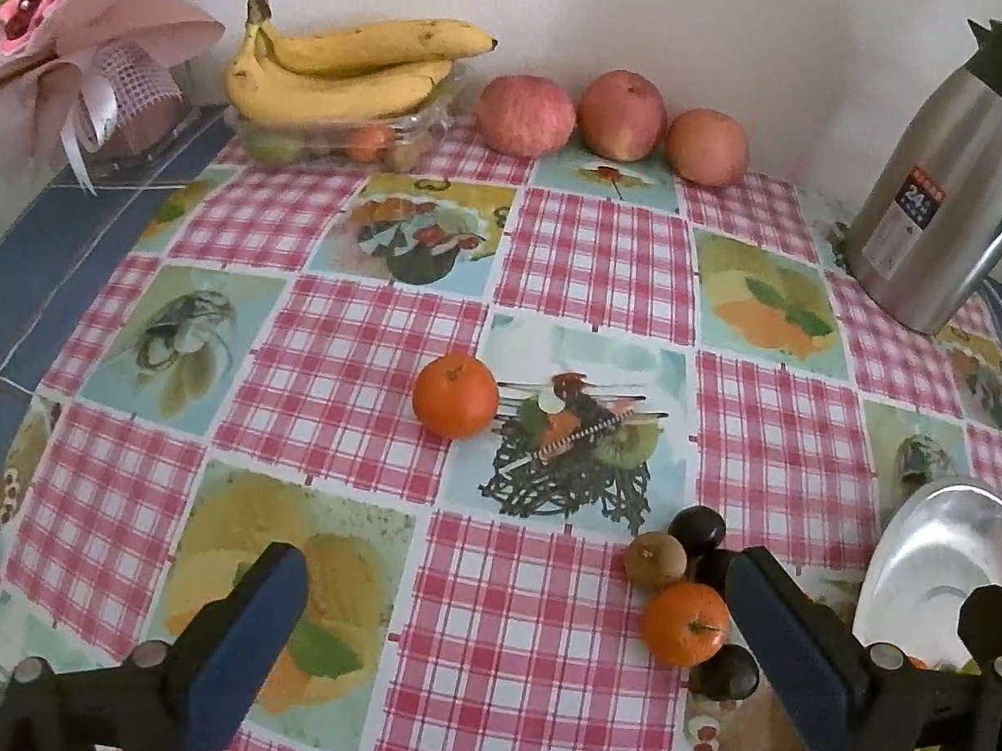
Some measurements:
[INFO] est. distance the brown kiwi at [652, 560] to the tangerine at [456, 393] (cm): 11
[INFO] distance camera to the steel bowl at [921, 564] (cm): 21
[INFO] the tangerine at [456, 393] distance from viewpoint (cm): 22
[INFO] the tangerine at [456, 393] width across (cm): 4
